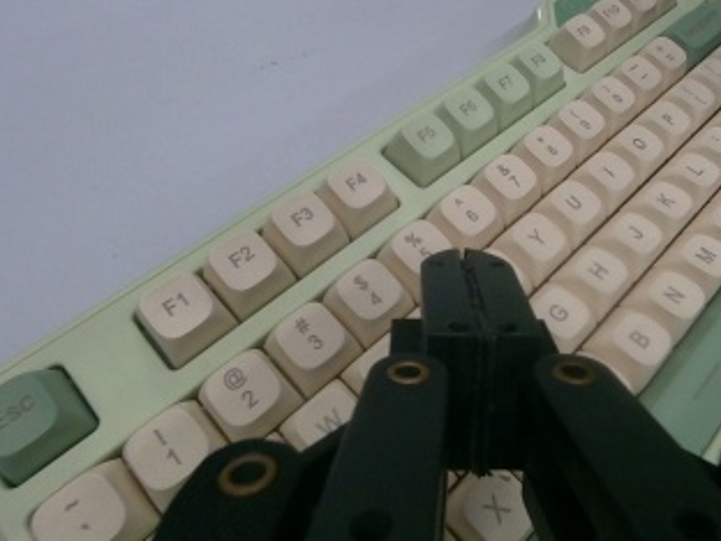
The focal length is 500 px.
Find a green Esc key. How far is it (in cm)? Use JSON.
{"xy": [33, 417], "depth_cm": 10.5}
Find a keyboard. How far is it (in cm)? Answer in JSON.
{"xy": [655, 153], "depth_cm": 16.6}
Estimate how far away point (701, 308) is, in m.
0.136
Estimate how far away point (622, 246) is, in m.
0.145
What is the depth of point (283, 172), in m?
0.195
